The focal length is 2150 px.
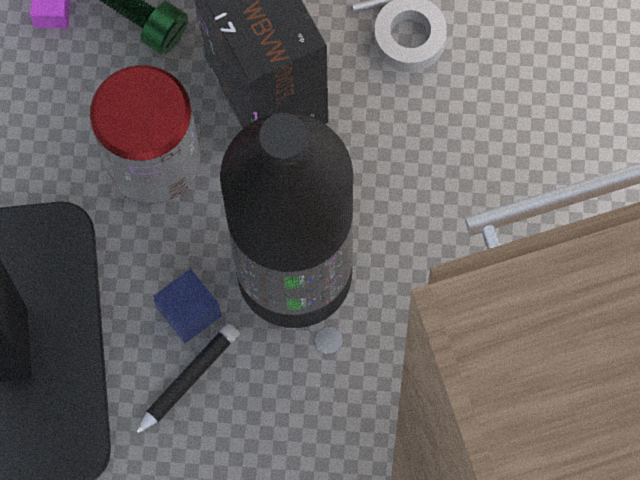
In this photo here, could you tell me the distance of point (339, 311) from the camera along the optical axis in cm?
163.0

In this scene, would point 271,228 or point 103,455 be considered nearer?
point 271,228

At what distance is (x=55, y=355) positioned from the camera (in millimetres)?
1613

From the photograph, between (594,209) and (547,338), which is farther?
(594,209)

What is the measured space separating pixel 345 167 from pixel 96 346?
30.5 centimetres

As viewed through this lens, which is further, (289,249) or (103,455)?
(103,455)

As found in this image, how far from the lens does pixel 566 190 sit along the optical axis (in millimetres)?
1177

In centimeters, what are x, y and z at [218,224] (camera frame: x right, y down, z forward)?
(-7.8, -1.2, 165.1)

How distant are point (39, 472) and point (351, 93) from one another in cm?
38.0

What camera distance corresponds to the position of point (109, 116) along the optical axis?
61.44 inches

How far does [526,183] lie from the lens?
1.658 m

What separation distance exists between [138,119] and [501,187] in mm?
292

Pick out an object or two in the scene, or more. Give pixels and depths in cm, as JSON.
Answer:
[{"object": "box", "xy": [265, 57], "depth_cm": 151.6}, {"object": "bottle", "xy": [290, 218], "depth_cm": 139.1}]

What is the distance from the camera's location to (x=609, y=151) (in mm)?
1665

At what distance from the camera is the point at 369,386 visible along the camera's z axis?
1.613 metres

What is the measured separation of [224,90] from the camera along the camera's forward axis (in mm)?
1669

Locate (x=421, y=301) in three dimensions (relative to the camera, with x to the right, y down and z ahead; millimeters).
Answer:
(52, 31, 1093)

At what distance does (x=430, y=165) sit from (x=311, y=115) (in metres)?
0.102
